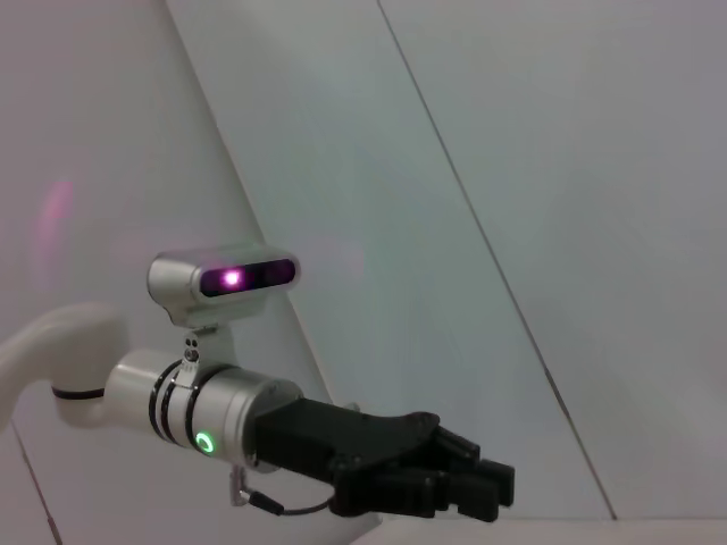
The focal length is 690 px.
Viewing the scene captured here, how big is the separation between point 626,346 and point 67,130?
2.460 ft

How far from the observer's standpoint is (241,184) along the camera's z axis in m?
1.07

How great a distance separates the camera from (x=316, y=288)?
3.292 feet

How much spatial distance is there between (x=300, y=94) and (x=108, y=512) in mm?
572

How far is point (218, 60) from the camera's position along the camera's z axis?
1.03 m

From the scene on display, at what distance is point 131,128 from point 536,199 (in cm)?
60.7

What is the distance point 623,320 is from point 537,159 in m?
0.17

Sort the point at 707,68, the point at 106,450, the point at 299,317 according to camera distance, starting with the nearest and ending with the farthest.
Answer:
the point at 707,68 < the point at 106,450 < the point at 299,317

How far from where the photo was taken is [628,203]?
59.3 cm

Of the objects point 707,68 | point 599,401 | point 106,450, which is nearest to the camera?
point 707,68

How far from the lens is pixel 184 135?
3.383 ft

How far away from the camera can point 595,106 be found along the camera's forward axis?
59.4cm

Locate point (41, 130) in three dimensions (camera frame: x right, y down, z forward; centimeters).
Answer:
(-43.0, -18.9, 90.7)

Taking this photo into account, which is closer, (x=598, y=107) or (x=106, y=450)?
(x=598, y=107)

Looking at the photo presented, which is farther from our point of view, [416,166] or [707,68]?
[416,166]

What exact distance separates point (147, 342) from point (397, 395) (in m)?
0.34

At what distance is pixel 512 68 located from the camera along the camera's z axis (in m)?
0.65

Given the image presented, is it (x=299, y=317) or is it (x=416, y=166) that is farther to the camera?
(x=299, y=317)

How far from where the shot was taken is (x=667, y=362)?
60.3 centimetres

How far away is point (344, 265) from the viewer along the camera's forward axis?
936 millimetres

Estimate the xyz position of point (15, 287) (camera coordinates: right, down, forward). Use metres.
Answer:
(-0.427, 0.016, 0.835)

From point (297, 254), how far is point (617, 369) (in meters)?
0.52

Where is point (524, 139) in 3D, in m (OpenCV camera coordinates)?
(0.146, -0.130, 0.660)
